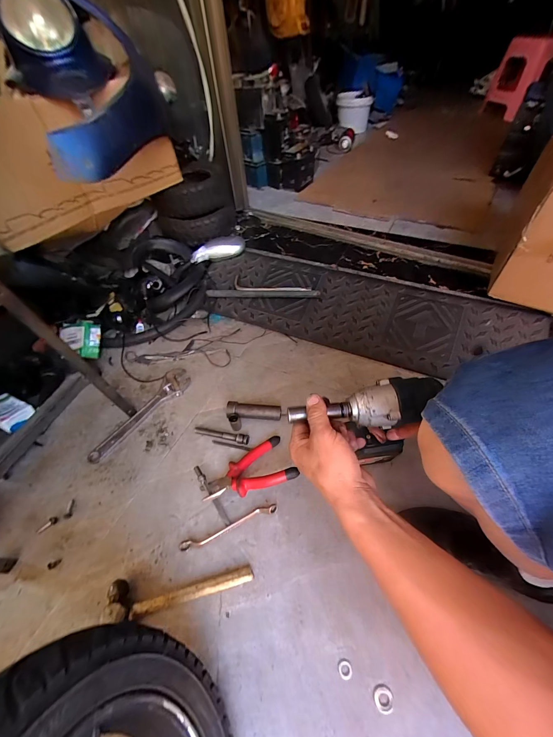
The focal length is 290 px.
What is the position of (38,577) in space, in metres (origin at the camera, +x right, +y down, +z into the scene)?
(-0.418, 0.373, 0.499)

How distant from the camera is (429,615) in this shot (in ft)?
0.622

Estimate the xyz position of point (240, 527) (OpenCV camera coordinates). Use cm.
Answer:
(-6.7, 30.5, 52.5)

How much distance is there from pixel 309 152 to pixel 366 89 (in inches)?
42.04

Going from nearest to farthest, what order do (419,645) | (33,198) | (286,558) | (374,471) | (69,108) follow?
(419,645)
(286,558)
(374,471)
(69,108)
(33,198)

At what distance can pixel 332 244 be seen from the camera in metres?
1.026

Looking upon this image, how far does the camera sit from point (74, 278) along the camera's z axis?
0.896 metres

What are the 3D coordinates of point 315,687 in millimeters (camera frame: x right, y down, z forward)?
(57, 460, 370)

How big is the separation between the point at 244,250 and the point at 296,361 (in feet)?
1.516

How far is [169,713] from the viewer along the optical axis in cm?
29.1

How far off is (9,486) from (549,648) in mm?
871

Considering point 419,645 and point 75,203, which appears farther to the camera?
point 75,203

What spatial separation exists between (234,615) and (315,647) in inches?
5.28

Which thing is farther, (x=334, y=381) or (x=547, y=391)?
(x=334, y=381)

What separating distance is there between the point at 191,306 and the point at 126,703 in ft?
2.801

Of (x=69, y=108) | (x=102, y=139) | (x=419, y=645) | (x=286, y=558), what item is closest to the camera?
(x=419, y=645)

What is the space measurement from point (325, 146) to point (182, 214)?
1.143m

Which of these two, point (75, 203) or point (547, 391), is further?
point (75, 203)

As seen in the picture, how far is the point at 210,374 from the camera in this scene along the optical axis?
782 millimetres

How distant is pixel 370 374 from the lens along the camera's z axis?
73.8 centimetres

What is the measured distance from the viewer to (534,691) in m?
0.143

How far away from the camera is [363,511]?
0.265 metres

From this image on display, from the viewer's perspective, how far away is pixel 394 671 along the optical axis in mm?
375
